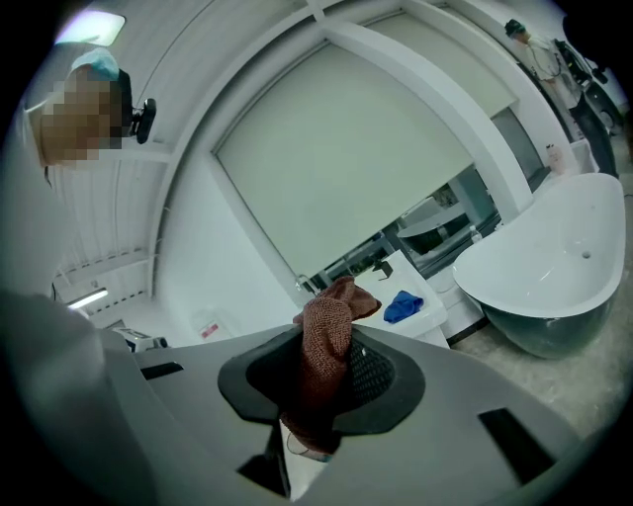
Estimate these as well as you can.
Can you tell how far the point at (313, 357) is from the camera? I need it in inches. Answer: 3.3
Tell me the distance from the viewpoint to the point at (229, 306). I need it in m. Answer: 1.290
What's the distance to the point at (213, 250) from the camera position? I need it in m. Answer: 1.203
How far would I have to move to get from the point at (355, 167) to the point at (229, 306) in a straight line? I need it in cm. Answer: 161.1
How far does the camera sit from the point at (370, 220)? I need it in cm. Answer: 91.2
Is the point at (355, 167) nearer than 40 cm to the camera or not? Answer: No.
